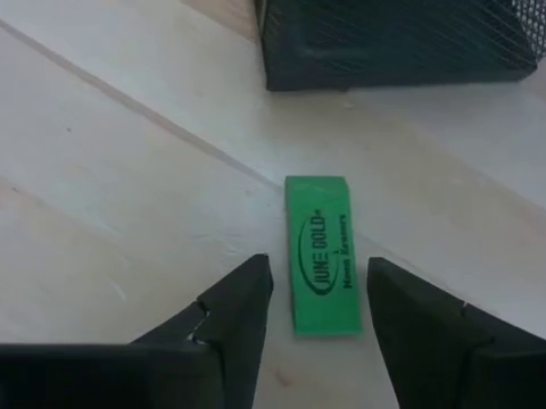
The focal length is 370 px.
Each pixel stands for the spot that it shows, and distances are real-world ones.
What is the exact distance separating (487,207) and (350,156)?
48 mm

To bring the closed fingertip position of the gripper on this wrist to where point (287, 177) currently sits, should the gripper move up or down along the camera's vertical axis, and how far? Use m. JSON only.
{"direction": "up", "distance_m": 0.027}

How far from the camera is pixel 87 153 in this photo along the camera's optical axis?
0.362 ft

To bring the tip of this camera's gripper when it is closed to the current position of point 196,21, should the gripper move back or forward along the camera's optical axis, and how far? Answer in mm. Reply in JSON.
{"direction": "forward", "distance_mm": 19}

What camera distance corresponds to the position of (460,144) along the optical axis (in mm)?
125

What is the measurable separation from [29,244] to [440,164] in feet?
0.415

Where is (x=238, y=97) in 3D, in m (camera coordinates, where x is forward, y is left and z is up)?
(0.121, 0.011, 0.035)

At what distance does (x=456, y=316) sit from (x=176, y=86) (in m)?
0.102

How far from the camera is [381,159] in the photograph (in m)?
0.120

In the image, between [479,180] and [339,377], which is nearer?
[339,377]

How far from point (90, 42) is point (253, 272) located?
0.094 meters

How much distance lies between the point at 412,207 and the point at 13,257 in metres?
0.116

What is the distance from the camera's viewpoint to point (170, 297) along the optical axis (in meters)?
0.101

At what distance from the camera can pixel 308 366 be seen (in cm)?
9.9

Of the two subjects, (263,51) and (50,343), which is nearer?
(50,343)

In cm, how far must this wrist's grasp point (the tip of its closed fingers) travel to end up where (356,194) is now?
2.6

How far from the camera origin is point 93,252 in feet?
0.335

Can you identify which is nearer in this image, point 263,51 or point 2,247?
point 2,247

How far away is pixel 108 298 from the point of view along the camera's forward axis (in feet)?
0.325

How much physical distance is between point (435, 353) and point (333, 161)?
66 mm

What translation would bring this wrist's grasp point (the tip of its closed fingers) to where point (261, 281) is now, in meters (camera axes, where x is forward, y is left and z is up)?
(-0.020, 0.016, 0.001)

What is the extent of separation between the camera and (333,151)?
0.119m

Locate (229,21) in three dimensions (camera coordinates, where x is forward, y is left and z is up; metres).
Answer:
(0.130, 0.015, 0.065)

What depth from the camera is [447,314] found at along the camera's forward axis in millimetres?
68

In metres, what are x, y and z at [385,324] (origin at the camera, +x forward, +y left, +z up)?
(0.089, -0.028, -0.029)
